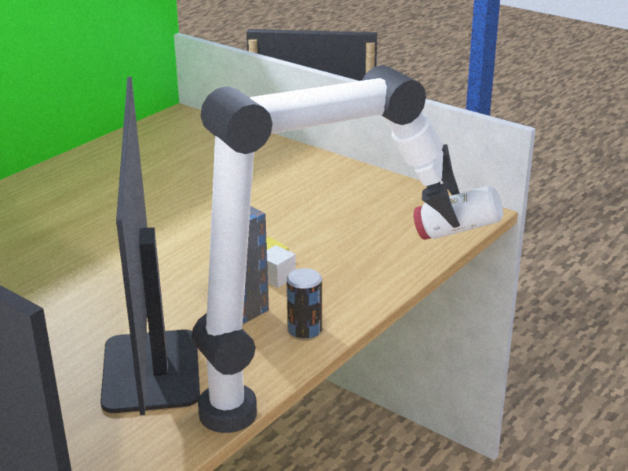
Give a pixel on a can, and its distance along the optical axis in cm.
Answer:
(304, 303), 180.3 cm

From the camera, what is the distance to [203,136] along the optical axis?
2657 mm

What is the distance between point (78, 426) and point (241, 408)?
275 millimetres

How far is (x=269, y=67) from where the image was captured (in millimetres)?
2586

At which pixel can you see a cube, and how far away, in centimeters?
[279,265], 198.5 centimeters

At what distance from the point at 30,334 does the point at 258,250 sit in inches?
28.30

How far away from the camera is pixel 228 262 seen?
149.0 centimetres

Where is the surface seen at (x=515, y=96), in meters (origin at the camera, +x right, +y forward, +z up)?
(1.006, 4.909, 0.696)

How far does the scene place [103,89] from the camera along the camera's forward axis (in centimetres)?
261.9

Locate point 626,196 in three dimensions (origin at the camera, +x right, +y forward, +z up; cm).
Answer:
(126.3, 396.7, 15.7)

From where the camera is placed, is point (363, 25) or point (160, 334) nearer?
point (160, 334)

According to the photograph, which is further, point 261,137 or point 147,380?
point 147,380

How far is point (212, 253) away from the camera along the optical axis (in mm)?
1496

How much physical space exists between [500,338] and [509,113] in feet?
8.047

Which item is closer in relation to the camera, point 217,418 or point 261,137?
point 261,137

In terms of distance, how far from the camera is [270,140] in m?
2.636

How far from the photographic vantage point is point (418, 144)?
1.608m

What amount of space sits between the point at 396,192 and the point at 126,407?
95.4cm

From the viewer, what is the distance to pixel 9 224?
2.241 metres
